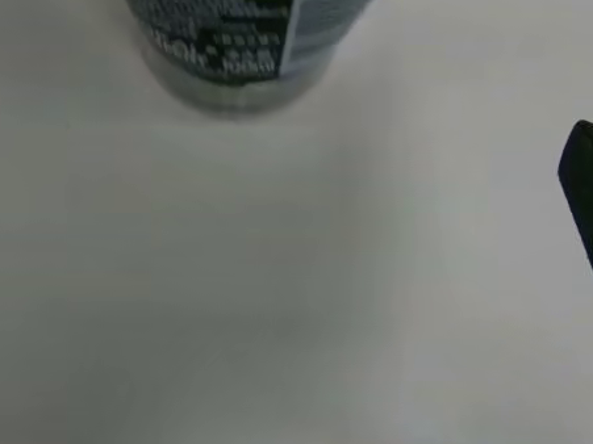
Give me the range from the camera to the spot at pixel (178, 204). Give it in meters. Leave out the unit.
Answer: 0.205
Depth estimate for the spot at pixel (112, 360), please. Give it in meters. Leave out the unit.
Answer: 0.197
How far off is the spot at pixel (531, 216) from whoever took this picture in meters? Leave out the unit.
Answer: 0.215
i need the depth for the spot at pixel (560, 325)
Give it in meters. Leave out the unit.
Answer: 0.211
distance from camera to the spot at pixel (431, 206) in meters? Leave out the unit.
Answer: 0.212
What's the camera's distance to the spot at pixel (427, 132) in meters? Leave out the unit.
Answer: 0.215
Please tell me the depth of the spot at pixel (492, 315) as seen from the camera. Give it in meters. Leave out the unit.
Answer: 0.209
